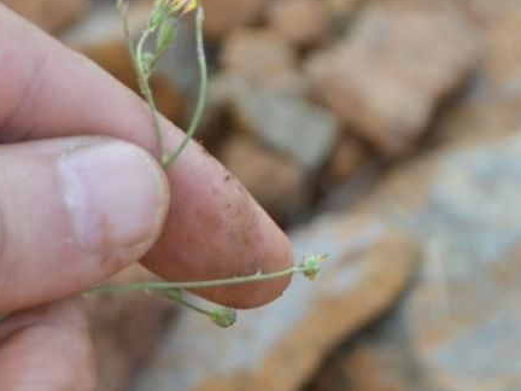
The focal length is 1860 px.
[request] What distance separates the green stem at (189, 284) from the camera? Give it in millimeters. Reply in plain English.
[reply] 293 millimeters or so.
[request] gripper aperture needed for the green stem at (189, 284)? Give it in millimeters. Reply in plain English.
[reply] The green stem at (189, 284): about 1 millimeter.
[request] I'm trying to figure out if the rock at (267, 342) or the thin branching stem at (202, 89) is closer to the camera. Which? Reply in plain English.
[reply] The thin branching stem, it seems.
